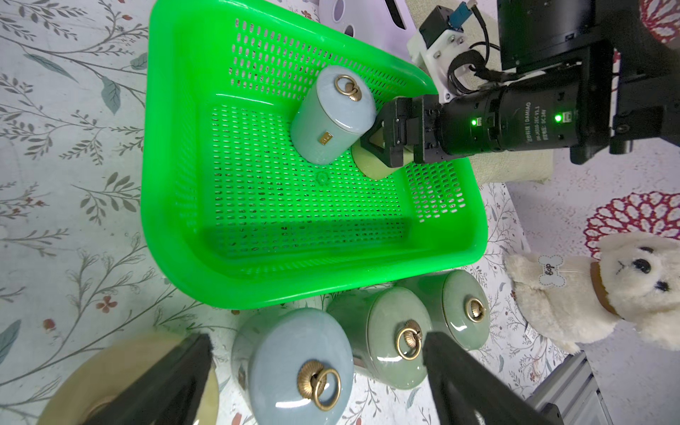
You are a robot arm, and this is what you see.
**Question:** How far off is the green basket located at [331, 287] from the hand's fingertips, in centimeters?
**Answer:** Approx. 8.5cm.

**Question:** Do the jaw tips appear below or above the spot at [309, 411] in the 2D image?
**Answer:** Above.

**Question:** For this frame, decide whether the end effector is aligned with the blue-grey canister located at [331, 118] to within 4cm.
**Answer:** No.

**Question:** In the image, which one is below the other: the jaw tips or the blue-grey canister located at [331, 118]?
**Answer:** The jaw tips.

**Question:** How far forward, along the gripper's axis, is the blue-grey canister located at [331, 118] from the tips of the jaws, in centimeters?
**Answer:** Approx. 20.3cm.

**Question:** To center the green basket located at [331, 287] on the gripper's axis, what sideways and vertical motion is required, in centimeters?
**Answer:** Right 0.6cm / down 4.2cm.

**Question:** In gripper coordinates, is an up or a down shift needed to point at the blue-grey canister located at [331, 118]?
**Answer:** Up.

